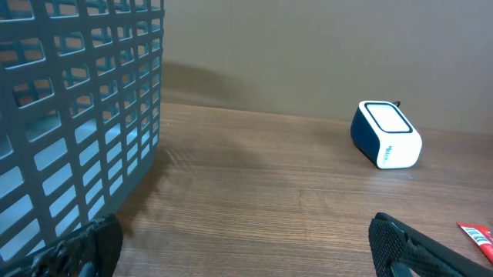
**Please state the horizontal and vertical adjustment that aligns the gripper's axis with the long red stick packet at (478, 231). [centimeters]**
Move the gripper 31.7 centimeters to the right and 19.1 centimeters down.

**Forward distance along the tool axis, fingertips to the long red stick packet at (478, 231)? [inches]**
Close to 7.0 inches.

